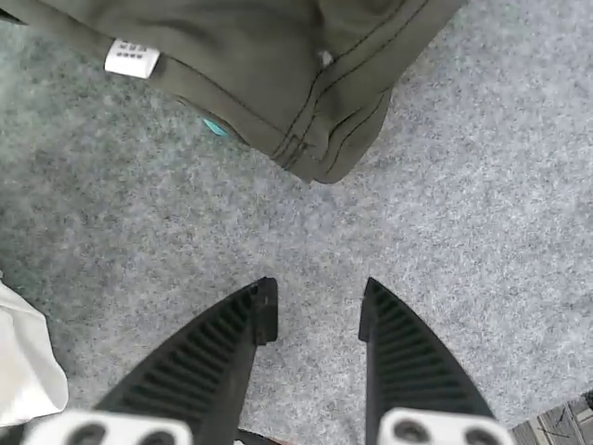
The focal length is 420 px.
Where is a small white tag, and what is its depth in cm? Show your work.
Pixel: (132, 57)
Edges: (107, 53), (154, 66)
Size in the image = √((154 - 107)² + (66 - 53)²) = 49 px
Real size ≈ 1.6 cm
Depth = focal length × real size / size in the image = 420 × 1.6 / 49 = 13.7 cm
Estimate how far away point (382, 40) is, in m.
0.143
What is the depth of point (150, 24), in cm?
13.7
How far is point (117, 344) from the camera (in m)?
0.216
